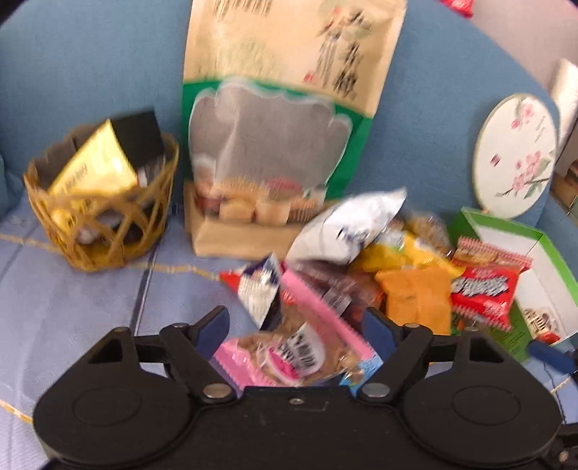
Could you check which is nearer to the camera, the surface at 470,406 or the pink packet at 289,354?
surface at 470,406
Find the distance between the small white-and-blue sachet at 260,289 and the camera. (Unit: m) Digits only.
0.180
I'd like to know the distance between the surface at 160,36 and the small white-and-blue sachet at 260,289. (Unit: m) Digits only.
0.257
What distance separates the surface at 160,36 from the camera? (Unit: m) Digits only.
0.175
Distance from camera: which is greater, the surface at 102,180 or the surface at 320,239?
surface at 320,239
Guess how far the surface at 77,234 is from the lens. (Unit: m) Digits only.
0.152
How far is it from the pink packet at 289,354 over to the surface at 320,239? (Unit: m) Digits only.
0.090
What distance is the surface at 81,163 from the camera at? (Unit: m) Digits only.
0.134
